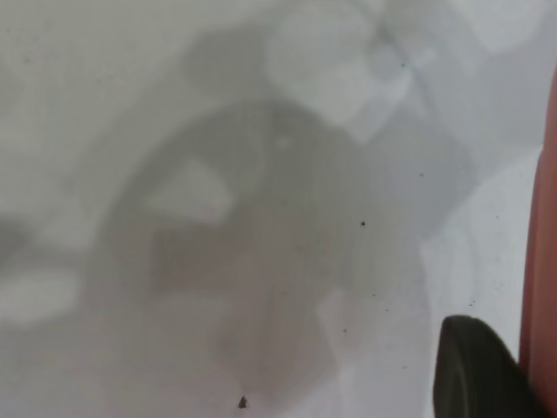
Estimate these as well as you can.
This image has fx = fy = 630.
The depth of the surface at (x=334, y=399) is 28 cm.
A straight line from the surface at (x=90, y=157) to the surface at (x=334, y=399) would be 15 cm long.
Relative to the camera, the surface at (x=27, y=197) sits at a depth of 22 cm.
Of the surface at (x=507, y=238) and the surface at (x=297, y=227), the camera is closer to the surface at (x=297, y=227).
Of the surface at (x=313, y=129) and the surface at (x=3, y=389), nearest the camera position is the surface at (x=3, y=389).
